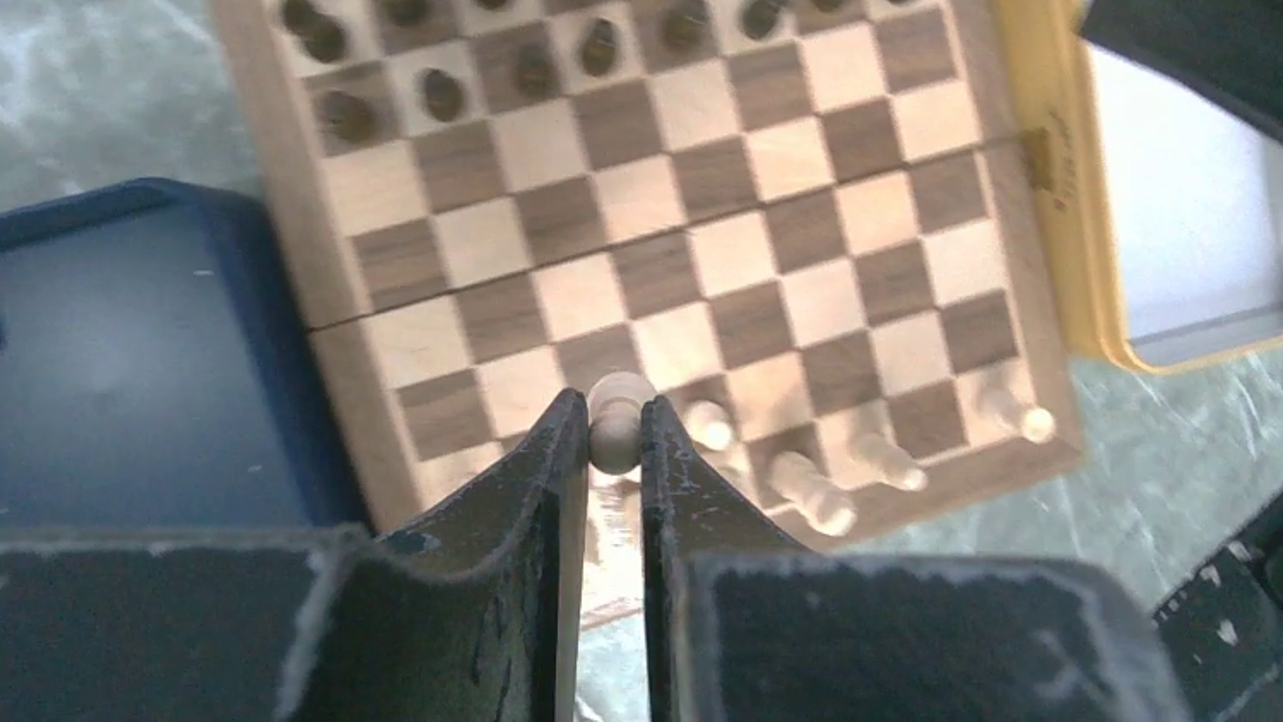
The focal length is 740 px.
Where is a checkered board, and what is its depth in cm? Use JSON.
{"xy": [703, 224], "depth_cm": 28.7}
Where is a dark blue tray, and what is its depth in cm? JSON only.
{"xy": [135, 413], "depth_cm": 28.8}
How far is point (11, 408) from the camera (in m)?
0.283
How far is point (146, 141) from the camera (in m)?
0.283
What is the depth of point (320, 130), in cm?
26.7
